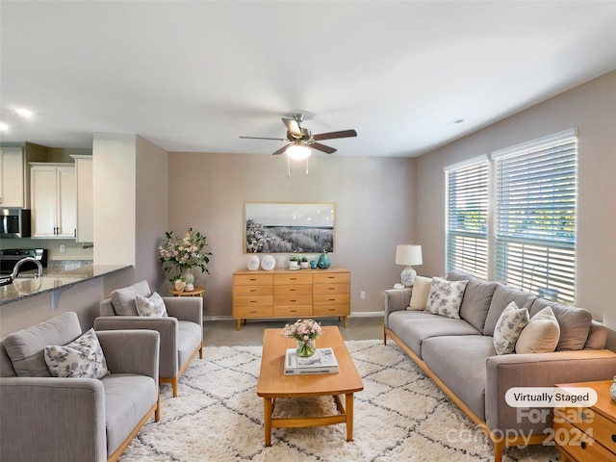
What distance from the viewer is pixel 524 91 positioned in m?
2.64

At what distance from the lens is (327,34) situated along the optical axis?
1.83 meters

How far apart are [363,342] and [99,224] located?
3537 mm

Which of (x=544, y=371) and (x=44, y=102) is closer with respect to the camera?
(x=544, y=371)

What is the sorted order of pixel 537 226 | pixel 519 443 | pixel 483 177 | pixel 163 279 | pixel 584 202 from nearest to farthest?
pixel 519 443, pixel 584 202, pixel 537 226, pixel 483 177, pixel 163 279

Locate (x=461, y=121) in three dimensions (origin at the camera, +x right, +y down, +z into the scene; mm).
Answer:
(1620, -1153, 3434)

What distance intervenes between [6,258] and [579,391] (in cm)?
639

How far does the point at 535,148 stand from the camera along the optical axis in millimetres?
2932

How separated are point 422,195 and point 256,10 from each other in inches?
166

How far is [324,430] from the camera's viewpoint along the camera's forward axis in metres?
2.34

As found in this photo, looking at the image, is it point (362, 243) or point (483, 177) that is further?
point (362, 243)

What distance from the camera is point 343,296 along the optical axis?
4793 mm

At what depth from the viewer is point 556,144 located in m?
2.73

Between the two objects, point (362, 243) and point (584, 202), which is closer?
point (584, 202)

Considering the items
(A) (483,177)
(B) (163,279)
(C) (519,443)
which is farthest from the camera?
(B) (163,279)

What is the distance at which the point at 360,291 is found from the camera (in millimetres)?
5344

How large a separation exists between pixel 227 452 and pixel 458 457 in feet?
4.87

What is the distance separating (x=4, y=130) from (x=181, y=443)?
13.2ft

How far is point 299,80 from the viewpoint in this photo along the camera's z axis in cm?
242

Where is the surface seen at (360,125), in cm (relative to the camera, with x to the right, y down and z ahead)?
(58, -116, 357)

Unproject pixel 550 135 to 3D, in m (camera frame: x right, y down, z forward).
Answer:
(2.05, -0.81, 2.75)

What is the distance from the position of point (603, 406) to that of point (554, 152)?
6.41 feet

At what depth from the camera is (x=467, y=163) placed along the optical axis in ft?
12.9
